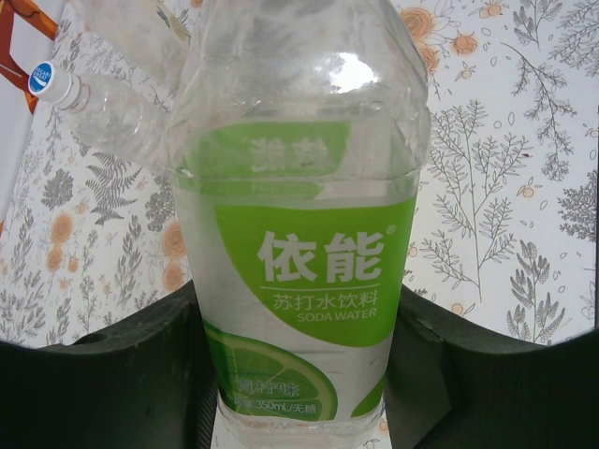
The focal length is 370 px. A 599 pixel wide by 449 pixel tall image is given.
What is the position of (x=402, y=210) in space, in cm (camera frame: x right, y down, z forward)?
(2.2, -0.3, 7.5)

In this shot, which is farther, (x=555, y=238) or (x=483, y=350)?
(x=555, y=238)

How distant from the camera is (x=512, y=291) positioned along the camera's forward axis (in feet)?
0.905

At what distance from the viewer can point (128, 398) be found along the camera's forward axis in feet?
0.202

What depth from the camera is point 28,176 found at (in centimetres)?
53.5

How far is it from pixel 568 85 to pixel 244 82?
0.325 meters

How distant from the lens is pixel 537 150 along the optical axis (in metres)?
0.288

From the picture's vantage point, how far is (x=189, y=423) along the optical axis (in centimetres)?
9.2

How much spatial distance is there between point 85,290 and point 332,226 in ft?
1.518

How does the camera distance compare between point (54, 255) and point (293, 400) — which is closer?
point (293, 400)

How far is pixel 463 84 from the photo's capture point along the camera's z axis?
0.321 m

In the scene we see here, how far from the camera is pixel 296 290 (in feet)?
0.265

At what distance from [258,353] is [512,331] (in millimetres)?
252

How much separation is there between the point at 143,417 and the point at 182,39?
16.70 inches

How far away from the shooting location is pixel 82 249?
46.1cm

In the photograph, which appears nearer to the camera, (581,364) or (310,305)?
(581,364)

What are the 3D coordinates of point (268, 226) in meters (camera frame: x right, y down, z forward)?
(-0.006, 0.000, 0.074)

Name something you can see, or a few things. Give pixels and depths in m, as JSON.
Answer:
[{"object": "bottle", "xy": [301, 267], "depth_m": 0.078}]
